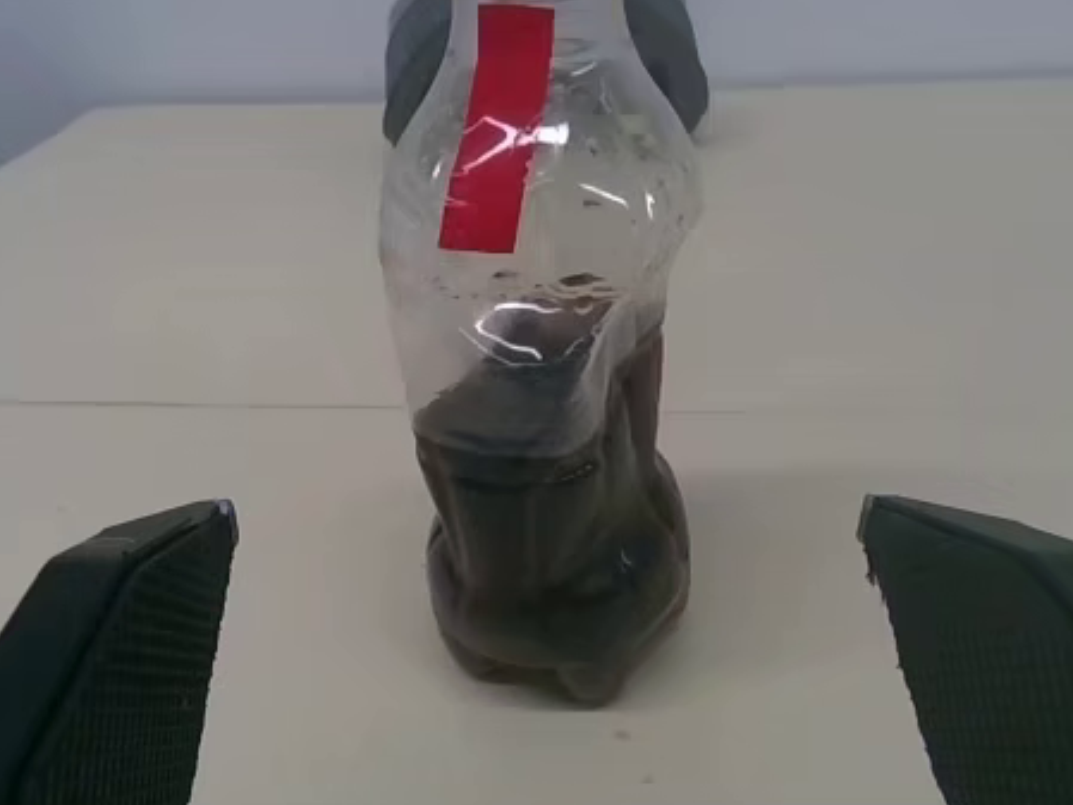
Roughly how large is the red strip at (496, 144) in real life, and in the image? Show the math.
True span ≈ 3.7 cm
Endpoints: (478, 252), (521, 5)
Span in pixels = √((521 − 478)² + (252 − 5)²) = 251 px
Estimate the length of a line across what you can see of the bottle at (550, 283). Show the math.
True span ≈ 4.8 cm
Endpoints: (386, 279), (666, 287)
Span in pixels = √((666 − 386)² + (287 − 279)²) = 280 px
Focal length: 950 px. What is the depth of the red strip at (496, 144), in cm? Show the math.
Depth = focal length × true span / span in pixels = 950 × 3.7 / 251 = 14.0 cm
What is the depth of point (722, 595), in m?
0.213
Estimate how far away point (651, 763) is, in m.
0.181
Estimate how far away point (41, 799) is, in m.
0.060
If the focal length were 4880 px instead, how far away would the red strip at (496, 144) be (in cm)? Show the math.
Depth = focal length × true span / span in pixels = 4880 × 3.7 / 251 = 71.9 cm
